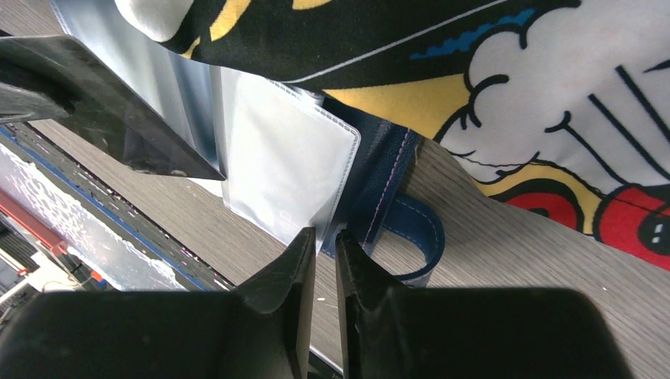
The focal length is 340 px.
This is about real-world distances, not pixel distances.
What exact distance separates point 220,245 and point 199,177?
10.6cm

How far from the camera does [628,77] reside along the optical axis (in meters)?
0.07

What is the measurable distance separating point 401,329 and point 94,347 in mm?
28

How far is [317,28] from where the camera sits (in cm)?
6.9

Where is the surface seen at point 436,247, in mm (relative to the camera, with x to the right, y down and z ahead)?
(38, 19, 121)

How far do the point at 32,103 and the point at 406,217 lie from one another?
13.1 centimetres

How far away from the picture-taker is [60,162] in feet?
1.06

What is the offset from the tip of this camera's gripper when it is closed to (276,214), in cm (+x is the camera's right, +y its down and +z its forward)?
(-2.1, -0.9, 0.6)

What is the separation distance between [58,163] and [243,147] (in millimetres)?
308

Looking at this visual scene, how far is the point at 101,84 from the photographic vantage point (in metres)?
0.11

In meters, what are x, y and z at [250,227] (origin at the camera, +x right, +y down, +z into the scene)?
(-0.049, 0.020, 0.208)

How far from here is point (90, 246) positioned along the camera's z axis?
547mm

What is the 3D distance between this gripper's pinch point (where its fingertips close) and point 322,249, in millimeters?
12

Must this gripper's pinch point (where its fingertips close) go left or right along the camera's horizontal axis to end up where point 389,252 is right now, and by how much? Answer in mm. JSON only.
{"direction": "right", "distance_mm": 28}

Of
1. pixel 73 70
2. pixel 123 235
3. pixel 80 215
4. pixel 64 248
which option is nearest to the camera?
pixel 73 70

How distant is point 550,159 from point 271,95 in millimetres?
81

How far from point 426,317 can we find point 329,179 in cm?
9.1

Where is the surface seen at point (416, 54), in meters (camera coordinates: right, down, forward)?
(0.017, -0.028, 0.068)

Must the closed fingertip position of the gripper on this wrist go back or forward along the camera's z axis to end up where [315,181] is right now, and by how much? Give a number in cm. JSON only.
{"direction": "back", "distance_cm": 2.4}

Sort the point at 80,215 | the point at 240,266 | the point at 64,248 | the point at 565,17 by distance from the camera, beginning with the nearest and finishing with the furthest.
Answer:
the point at 565,17 < the point at 240,266 < the point at 80,215 < the point at 64,248

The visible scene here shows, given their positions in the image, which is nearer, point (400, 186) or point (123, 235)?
point (400, 186)

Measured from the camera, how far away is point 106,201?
337mm

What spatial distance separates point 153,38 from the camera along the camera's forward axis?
7.3cm

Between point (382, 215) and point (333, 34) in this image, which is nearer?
point (333, 34)

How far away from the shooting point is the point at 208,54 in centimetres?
8.0

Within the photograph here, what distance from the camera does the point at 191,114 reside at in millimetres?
140

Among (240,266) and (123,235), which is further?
(123,235)
